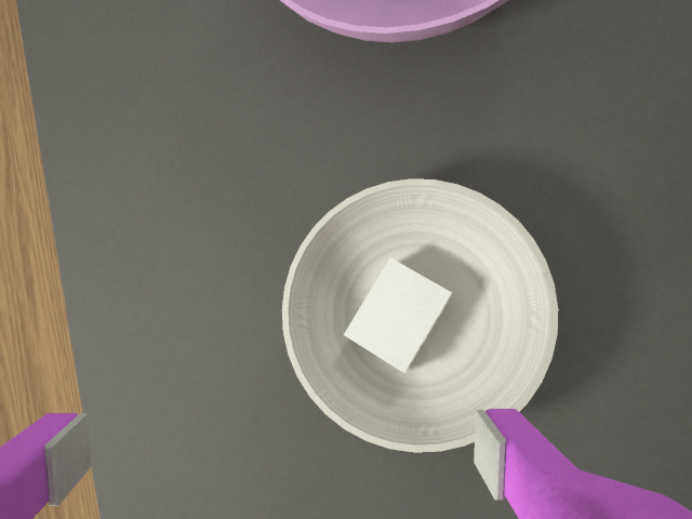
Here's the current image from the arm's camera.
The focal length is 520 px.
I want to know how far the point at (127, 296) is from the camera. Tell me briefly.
The camera is separated from the point at (127, 296) by 29.8 cm.

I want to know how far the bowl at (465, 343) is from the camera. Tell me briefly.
The camera is separated from the bowl at (465, 343) by 25.7 cm.

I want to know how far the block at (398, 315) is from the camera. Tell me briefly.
The camera is separated from the block at (398, 315) by 24.6 cm.

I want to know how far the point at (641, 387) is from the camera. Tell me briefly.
The camera is separated from the point at (641, 387) by 24.4 cm.

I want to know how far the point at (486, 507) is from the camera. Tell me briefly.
The camera is separated from the point at (486, 507) by 24.6 cm.

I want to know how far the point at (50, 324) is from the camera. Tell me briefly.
The camera is separated from the point at (50, 324) by 101.9 cm.

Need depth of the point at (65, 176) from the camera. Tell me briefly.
From the lens, the point at (65, 176) is about 32.0 cm away.

